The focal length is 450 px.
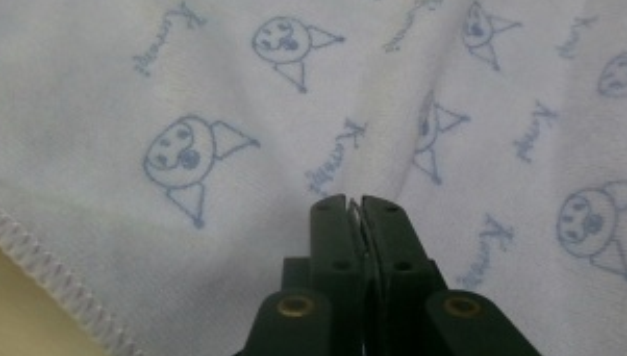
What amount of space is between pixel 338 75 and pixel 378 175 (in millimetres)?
51

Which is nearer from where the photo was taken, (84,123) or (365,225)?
(365,225)

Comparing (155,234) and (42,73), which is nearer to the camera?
(155,234)

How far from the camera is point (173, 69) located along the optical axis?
0.15m

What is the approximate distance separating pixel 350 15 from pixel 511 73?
69mm

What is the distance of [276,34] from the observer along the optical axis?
17.4 centimetres

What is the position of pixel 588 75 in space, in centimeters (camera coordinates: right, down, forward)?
(11.5, -4.3, 19.2)

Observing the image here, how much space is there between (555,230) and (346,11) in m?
0.12

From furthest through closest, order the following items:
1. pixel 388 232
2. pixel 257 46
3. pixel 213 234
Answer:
pixel 257 46
pixel 213 234
pixel 388 232

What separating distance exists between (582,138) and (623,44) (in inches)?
2.27

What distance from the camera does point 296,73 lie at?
0.553 ft

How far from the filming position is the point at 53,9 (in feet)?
0.53

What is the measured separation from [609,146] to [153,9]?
6.92 inches

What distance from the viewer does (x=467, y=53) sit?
0.608 feet

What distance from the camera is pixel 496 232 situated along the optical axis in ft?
0.50

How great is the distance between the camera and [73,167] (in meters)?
0.12

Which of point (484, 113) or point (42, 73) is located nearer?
point (42, 73)

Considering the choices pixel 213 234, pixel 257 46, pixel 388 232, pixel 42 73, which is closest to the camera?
pixel 388 232

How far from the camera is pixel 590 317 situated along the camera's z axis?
13.7 centimetres

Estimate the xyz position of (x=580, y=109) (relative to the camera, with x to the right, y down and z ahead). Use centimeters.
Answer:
(10.7, -2.7, 18.3)

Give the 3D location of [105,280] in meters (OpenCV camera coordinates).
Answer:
(-0.046, 0.023, 0.098)

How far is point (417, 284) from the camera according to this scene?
77mm
